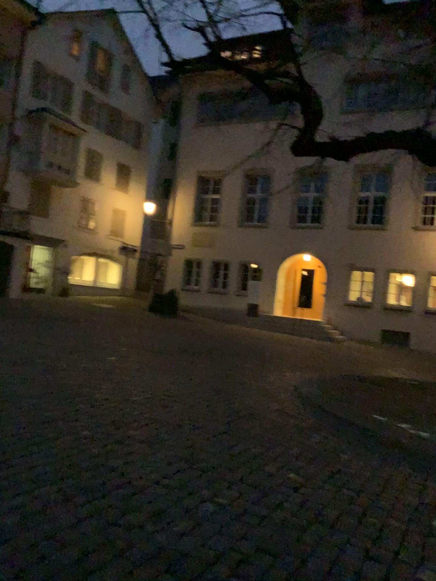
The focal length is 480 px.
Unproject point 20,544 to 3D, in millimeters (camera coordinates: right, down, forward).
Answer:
(-920, 1218, 2262)

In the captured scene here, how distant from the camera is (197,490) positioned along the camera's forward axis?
10.1ft

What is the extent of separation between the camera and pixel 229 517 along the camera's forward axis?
8.99 ft

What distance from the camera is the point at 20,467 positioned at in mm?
3119

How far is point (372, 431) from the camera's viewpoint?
4902 millimetres

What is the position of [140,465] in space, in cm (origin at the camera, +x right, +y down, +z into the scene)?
(-53, 126, 336)

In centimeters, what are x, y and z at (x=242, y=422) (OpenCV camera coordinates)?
(26, 136, 478)

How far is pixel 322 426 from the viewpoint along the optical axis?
4930mm

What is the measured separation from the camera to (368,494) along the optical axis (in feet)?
10.7

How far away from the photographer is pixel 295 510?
2.92m

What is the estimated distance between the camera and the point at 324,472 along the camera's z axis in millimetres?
3637

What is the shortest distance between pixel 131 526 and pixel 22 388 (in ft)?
9.51

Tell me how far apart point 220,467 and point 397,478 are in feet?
4.39

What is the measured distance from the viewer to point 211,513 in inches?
109
